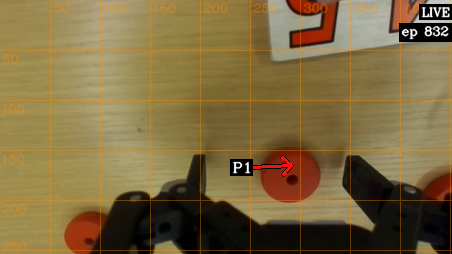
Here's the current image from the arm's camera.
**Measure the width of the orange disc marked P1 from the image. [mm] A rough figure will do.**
37mm

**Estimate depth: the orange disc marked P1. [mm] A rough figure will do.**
158mm

